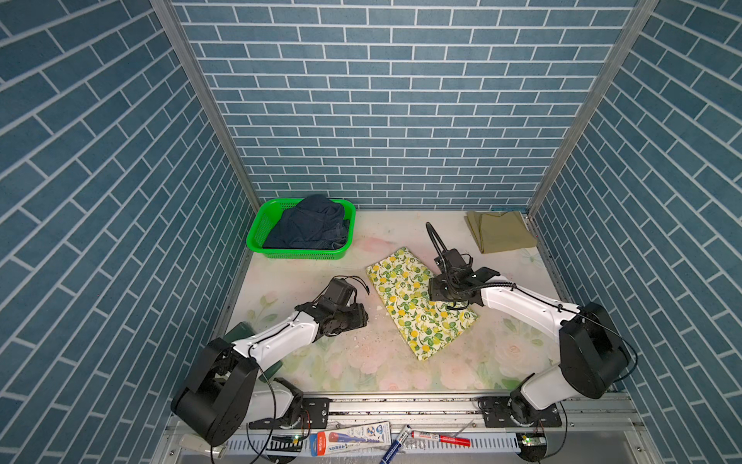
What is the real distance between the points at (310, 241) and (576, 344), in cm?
88.5
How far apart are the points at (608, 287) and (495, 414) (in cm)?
50.1
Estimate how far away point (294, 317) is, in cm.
59.3
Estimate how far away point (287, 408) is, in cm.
63.2
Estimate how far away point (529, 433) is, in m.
0.741
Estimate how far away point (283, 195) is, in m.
1.215
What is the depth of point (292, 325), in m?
0.564
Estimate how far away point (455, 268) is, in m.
0.696
